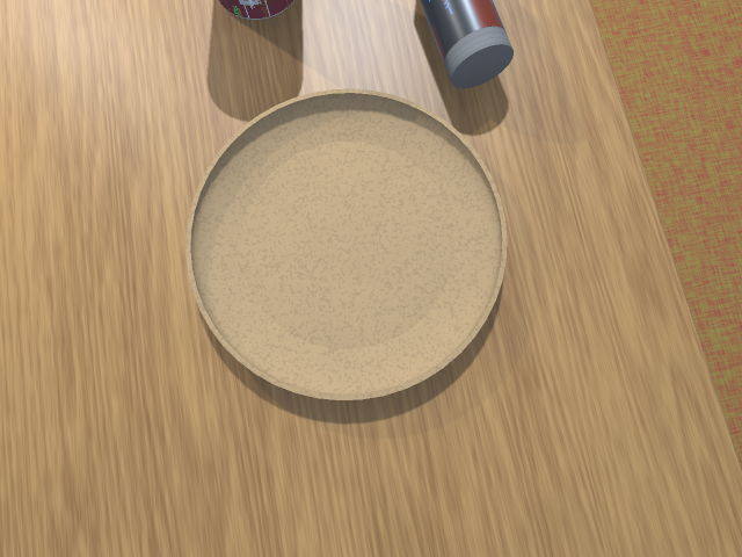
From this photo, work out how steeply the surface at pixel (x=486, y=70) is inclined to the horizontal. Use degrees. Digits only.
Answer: 90
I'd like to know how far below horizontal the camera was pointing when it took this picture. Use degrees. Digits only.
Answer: 80
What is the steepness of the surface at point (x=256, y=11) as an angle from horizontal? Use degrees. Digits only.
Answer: 90
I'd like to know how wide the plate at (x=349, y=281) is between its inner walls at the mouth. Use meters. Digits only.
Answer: 0.224
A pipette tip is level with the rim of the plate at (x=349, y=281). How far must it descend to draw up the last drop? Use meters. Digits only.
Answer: 0.016
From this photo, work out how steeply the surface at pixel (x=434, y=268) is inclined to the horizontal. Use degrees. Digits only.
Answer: 0
